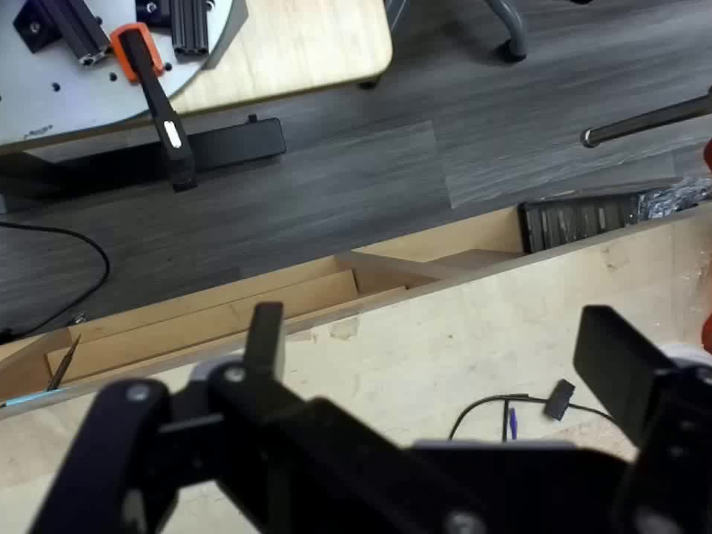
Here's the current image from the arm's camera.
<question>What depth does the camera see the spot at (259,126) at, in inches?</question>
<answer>Roughly 49.9 inches</answer>
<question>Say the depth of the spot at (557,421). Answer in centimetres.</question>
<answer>Roughly 44.1 centimetres</answer>
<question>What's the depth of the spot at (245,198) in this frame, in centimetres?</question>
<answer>Roughly 131.5 centimetres</answer>
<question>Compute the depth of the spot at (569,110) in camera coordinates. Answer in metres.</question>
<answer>Roughly 1.520 metres</answer>
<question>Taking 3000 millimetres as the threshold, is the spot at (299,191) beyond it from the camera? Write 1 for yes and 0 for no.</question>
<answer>0</answer>
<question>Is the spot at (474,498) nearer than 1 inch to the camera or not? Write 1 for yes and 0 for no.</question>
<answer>0</answer>
